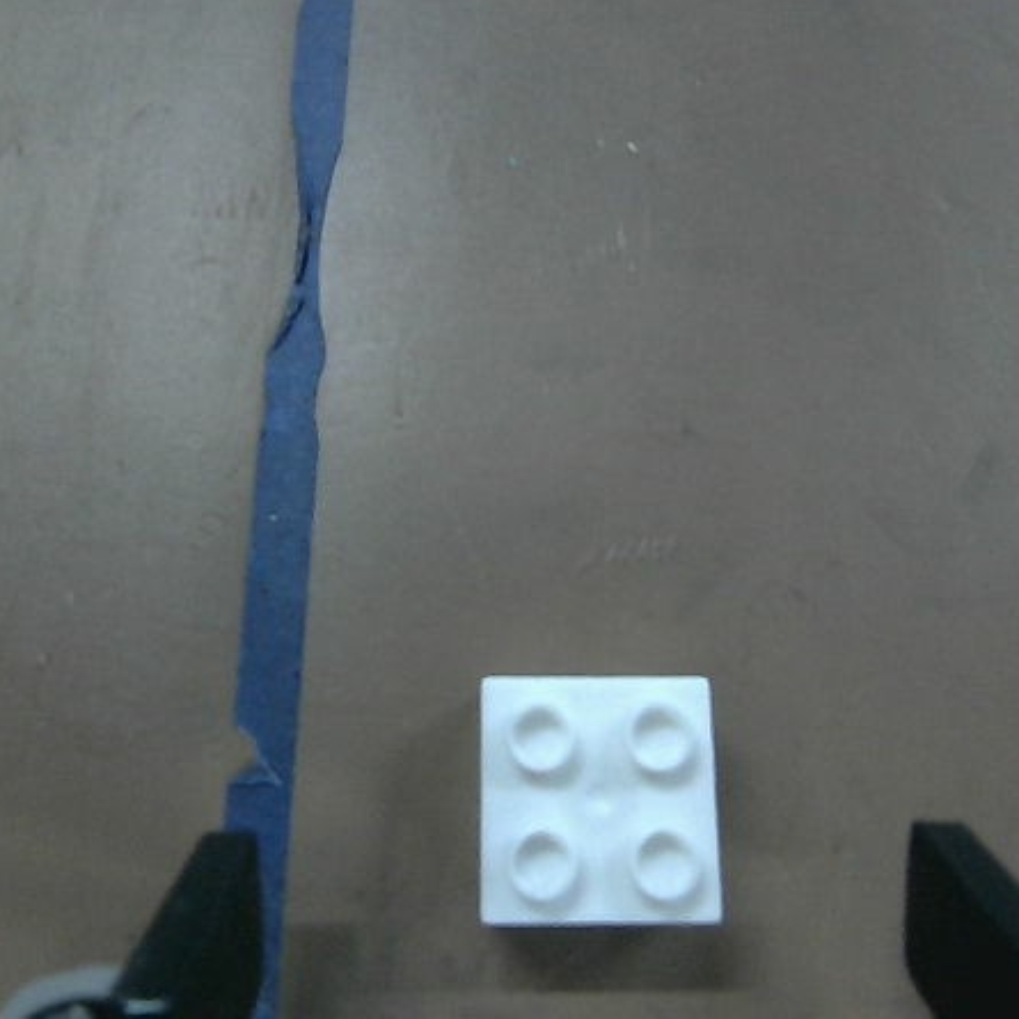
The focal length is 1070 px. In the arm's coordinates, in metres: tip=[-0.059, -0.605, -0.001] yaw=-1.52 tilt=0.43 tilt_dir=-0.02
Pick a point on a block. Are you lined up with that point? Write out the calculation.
Block: pixel (598, 814)
Going straight down, the gripper lands at: (577, 852)
Error right in the image: about 0.000 m
Error up in the image: about 0.006 m
Image right, in the arm's axes = (cos(yaw), sin(yaw)) = (cos(-1.52), sin(-1.52)) = (0.051, -0.999)
Image up, in the arm's axes = (-sin(yaw), cos(yaw)) = (0.999, 0.051)
Move = error right * image right + error up * image up = 0.000 * (0.051, -0.999) + 0.006 * (0.999, 0.051) = (0.006, 0.000) m
Target = tip + move = (-0.059, -0.605) + (0.006, 0.000) = (-0.053, -0.605) m
Distance to move = sqrt(0.006^2 + 0.000^2) = 0.006 m
Lined up (within 0.02 m)? 0.006 < 0.02, so yes
